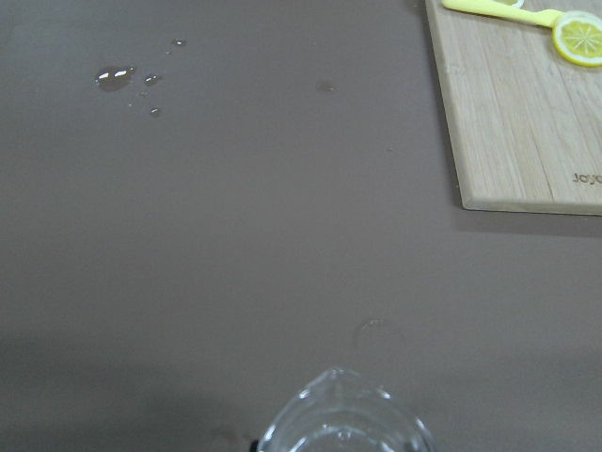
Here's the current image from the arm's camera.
Point [303, 68] has a depth from the camera of 42 cm.
The camera is separated from point [501, 99] by 39 cm.
The depth at point [138, 434] is 26 cm.
Going straight from point [287, 395] to point [130, 272] covers 14 cm.
Point [130, 272] sits 31 cm from the camera.
In this image, the depth of point [287, 395] is roughly 27 cm.
